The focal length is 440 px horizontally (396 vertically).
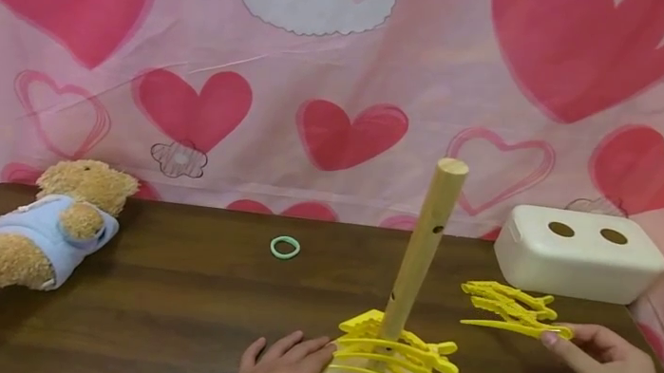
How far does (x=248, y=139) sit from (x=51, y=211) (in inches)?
10.83

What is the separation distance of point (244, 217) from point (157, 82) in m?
0.262

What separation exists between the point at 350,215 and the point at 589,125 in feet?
1.181

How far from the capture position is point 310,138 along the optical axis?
0.622 m

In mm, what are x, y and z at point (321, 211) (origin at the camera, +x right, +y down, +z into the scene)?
(-19, 45, 729)

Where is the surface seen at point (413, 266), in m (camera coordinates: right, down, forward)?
(0.062, 0.068, 0.349)

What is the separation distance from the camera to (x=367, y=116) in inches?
23.79

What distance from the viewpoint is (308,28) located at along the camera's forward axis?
1.663ft

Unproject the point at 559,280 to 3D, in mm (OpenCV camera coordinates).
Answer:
(296, 137, 615)

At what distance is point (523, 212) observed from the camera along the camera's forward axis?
26.29 inches

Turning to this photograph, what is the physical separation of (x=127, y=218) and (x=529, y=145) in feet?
1.950

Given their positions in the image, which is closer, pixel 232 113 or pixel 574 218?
pixel 232 113

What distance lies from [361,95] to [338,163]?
12.9 centimetres

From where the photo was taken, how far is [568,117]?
601 mm

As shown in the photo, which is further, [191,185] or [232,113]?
[191,185]

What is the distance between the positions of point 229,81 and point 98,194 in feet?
0.811

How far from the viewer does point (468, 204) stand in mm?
704

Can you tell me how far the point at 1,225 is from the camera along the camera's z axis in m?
0.498

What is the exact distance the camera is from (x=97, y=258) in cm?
59.0

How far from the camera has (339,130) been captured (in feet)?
2.019
